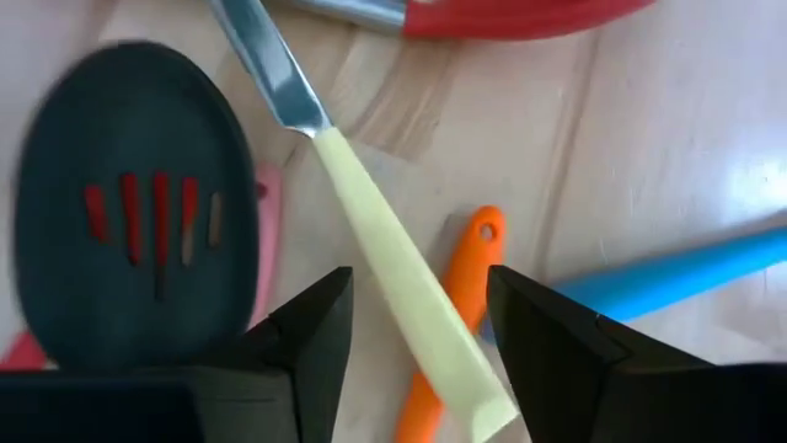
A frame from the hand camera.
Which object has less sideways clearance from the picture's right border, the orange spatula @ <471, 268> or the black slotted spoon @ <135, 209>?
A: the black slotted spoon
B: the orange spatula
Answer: B: the orange spatula
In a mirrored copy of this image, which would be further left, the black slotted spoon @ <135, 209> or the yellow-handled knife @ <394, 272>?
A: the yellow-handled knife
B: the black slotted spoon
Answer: A: the yellow-handled knife
